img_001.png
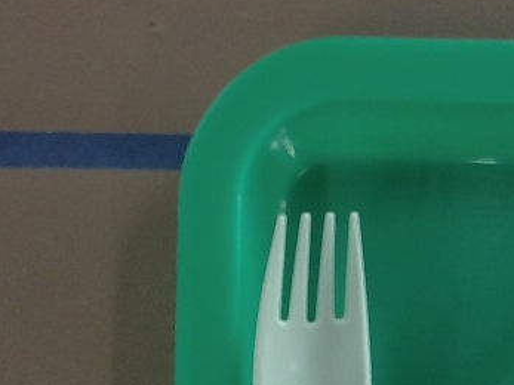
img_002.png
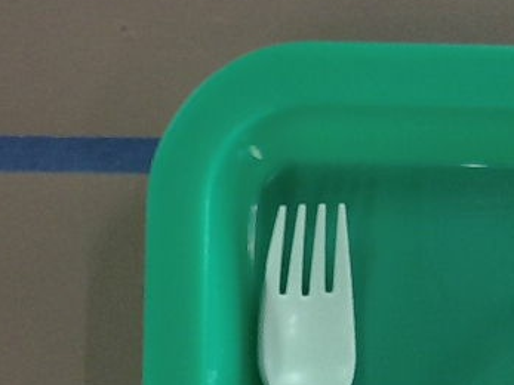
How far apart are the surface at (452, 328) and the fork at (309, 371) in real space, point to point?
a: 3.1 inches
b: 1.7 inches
b
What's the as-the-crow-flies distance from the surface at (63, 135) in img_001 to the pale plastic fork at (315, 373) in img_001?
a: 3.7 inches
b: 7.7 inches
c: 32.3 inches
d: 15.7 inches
a
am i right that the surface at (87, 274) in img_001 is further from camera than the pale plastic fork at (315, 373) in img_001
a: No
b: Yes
b
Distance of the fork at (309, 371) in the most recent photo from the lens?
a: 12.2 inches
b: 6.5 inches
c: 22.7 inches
b
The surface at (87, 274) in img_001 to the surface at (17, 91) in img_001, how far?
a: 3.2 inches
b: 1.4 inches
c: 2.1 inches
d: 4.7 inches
c
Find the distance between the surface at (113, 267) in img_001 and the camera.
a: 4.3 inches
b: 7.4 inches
b
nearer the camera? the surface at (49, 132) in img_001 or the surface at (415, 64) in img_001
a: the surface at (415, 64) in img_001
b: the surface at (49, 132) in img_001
a
